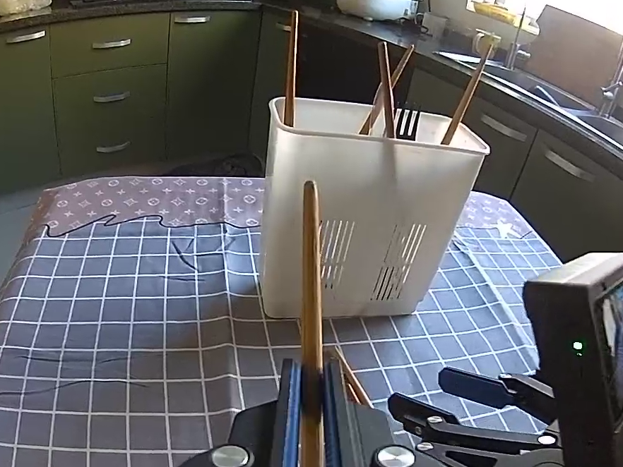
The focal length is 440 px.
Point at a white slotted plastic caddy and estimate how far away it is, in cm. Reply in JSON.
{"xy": [392, 198], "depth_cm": 27.5}
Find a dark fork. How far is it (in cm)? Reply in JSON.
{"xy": [408, 118], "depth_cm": 30.3}
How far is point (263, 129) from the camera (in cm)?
185.7
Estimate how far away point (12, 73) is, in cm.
118.3
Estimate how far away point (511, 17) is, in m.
1.25
